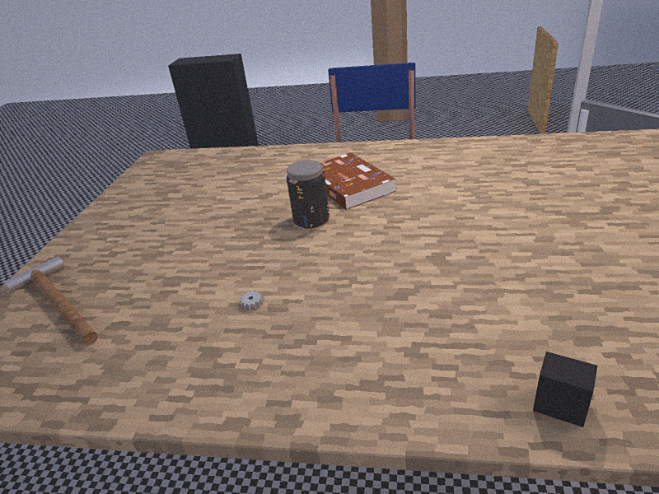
Find how much deeper the book at x=355, y=180 is than the gear at x=251, y=300 in this image. [cm]
31.1 cm

Find how much deeper the jar at x=307, y=193 is than the block at x=565, y=389 in this image. [cm]
43.9 cm

Find how much deeper point x=362, y=163 is than point x=577, y=407 in this image. [cm]
66.4 cm

